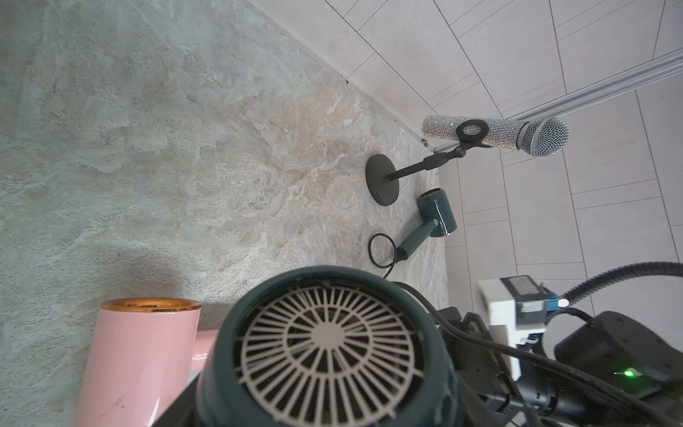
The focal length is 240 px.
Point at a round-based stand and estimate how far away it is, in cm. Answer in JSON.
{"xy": [382, 189], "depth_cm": 53.5}
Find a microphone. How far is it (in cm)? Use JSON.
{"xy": [539, 137], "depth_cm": 33.8}
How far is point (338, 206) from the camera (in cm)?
44.5
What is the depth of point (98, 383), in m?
0.174
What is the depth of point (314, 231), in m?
0.397
